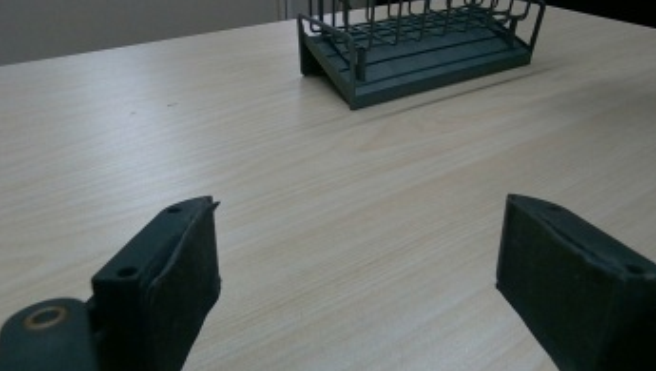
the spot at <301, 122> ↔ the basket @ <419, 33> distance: 17.4 cm
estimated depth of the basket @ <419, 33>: 43.2 cm
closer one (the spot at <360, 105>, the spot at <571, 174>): the spot at <571, 174>
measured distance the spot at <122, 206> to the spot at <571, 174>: 31.0 cm
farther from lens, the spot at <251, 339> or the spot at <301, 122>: the spot at <301, 122>
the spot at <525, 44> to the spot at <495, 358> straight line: 37.8 cm
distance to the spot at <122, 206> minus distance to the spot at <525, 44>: -18.0 cm
